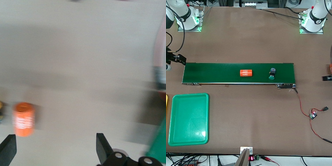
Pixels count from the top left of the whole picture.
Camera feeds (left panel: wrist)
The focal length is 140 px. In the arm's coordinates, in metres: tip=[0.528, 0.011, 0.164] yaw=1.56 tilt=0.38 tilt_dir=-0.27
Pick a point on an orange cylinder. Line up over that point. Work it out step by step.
Orange cylinder: pixel (23, 119)
Where the gripper would land: (68, 79)
Error right in the image ≈ -0.106 m
Error up in the image ≈ -0.090 m
Image right, in the arm's axes = (cos(yaw), sin(yaw)) = (cos(1.56), sin(1.56)) = (0.011, 1.000)
Image up, in the arm's axes = (-sin(yaw), cos(yaw)) = (-1.000, 0.011)
Move = error right · image right + error up · image up = -0.106 · (0.011, 1.000) + (-0.090) · (-1.000, 0.011) = (0.089, -0.107) m
Target = tip + move = (0.528, 0.011) + (0.089, -0.107) = (0.617, -0.096) m
Length of the move = √(0.089² + (-0.107)²) = 0.139 m
Already lined up (within 0.02 m)? 0.139 ≥ 0.02, so no
